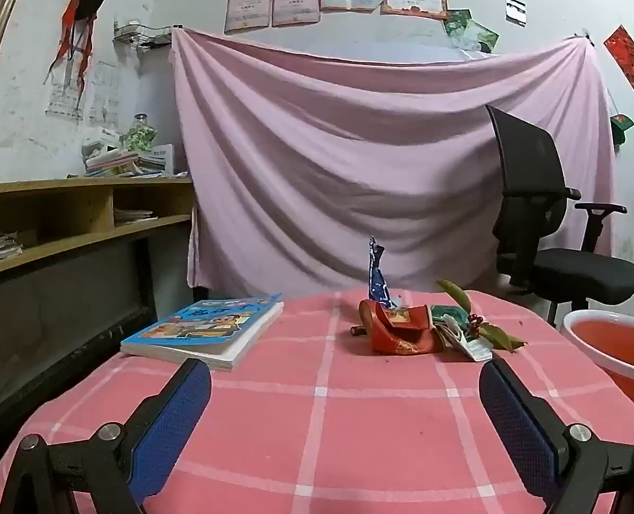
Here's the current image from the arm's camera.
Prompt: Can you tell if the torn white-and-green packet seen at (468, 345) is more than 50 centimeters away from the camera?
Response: no

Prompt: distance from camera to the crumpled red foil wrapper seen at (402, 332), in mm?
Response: In this image, the depth of the crumpled red foil wrapper seen at (402, 332) is roughly 309 millimeters.

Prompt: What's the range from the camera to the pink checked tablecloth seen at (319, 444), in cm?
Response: The distance between the lens and the pink checked tablecloth seen at (319, 444) is 19.2 centimeters.

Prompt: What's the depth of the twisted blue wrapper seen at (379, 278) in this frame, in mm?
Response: The estimated depth of the twisted blue wrapper seen at (379, 278) from the camera is 399 millimeters.

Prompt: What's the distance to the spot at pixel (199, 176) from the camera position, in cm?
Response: The distance from the camera to the spot at pixel (199, 176) is 111.0 centimeters.

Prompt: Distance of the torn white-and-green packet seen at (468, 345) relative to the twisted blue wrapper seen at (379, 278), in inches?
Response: The vector from the twisted blue wrapper seen at (379, 278) to the torn white-and-green packet seen at (468, 345) has a length of 5.7 inches.

